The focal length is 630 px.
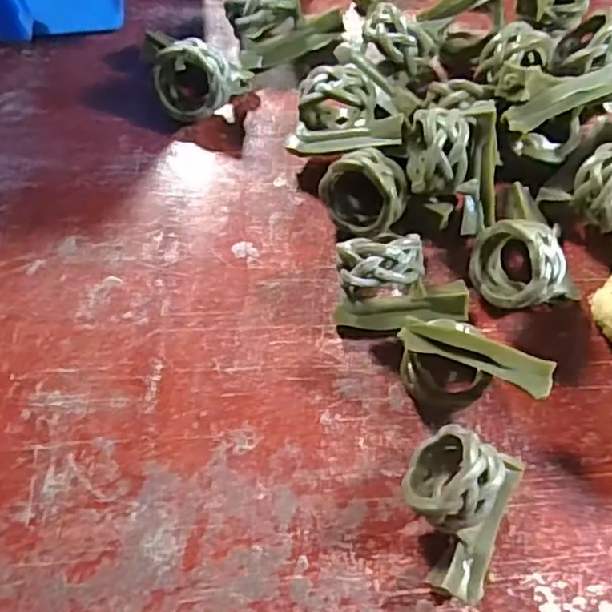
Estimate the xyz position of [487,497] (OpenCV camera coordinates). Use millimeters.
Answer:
(43, 45, 149)

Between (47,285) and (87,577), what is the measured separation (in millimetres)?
85

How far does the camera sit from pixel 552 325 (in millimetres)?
187

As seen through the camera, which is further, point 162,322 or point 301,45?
point 301,45

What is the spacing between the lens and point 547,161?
0.196 m

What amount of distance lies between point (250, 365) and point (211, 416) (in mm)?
18

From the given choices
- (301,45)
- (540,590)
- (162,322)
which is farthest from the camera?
(301,45)

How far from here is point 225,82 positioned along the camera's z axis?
20.1cm

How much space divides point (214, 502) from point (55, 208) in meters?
0.106

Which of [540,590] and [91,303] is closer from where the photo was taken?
[540,590]

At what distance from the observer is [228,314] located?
0.190 metres

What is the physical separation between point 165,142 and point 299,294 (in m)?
0.072

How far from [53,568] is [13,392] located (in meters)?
0.050

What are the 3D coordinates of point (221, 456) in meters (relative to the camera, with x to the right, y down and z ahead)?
(-0.023, 0.042, 0.174)

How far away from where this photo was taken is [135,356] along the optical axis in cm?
18.5

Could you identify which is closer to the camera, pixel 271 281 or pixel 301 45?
pixel 271 281

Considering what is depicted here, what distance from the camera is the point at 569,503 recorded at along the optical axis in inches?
6.63

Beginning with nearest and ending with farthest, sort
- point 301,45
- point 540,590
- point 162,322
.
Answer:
1. point 540,590
2. point 162,322
3. point 301,45

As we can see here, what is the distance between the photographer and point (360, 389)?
7.10 inches

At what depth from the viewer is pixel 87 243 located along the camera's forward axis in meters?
0.199

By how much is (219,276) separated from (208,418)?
0.044 metres

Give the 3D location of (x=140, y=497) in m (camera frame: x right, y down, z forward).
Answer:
(-0.045, 0.052, 0.170)

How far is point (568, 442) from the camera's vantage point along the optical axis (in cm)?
17.4
